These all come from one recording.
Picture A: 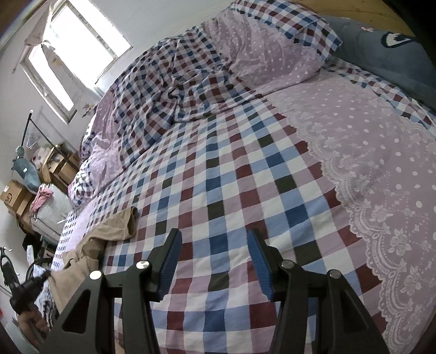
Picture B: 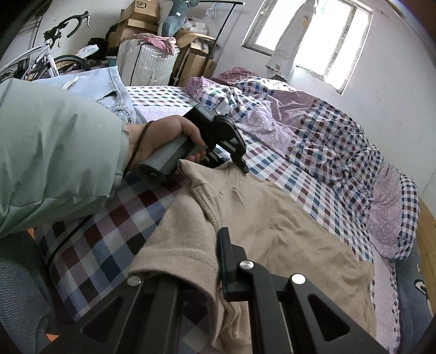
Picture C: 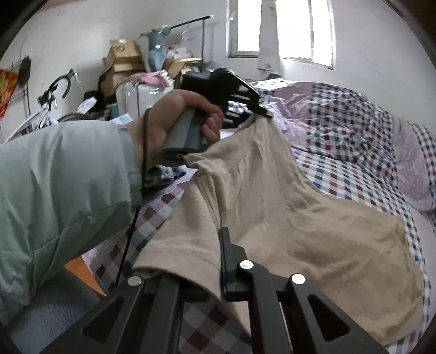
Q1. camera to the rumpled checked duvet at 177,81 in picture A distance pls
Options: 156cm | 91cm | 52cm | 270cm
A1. 52cm

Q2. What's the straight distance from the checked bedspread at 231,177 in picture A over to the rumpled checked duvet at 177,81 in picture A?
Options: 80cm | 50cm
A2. 50cm

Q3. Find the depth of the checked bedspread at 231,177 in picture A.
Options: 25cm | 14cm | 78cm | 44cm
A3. 25cm

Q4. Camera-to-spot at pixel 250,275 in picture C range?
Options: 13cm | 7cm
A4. 7cm

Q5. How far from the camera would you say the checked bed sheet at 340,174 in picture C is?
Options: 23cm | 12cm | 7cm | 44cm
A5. 44cm

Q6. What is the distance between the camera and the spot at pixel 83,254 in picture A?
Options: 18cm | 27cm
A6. 27cm

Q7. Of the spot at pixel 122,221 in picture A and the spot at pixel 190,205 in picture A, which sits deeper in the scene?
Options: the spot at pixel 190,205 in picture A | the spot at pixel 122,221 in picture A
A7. the spot at pixel 122,221 in picture A

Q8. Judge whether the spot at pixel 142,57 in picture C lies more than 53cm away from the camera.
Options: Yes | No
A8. Yes

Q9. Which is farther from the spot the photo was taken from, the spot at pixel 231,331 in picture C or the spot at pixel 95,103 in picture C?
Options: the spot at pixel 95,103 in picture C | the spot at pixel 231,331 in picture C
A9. the spot at pixel 95,103 in picture C

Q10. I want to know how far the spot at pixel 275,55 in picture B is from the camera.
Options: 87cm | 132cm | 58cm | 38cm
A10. 87cm

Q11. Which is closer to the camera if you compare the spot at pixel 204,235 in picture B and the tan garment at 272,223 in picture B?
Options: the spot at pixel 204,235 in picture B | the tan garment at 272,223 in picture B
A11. the spot at pixel 204,235 in picture B

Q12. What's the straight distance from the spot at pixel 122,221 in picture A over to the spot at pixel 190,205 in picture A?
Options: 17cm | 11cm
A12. 17cm

